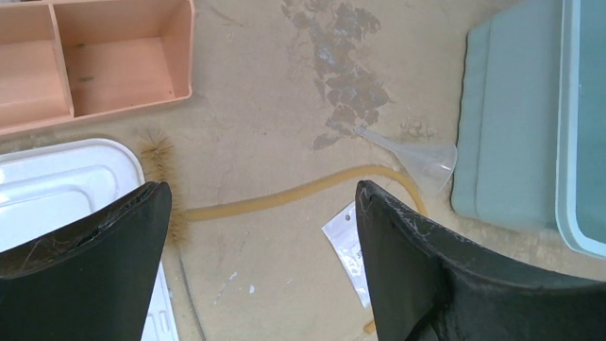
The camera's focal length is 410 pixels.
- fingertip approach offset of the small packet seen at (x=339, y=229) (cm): 10.9
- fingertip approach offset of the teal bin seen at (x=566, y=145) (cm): 14.1
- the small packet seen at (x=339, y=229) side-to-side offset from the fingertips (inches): right by 2.5
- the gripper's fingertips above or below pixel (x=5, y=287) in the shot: above
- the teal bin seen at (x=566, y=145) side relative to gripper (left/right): right
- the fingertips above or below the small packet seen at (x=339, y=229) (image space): above
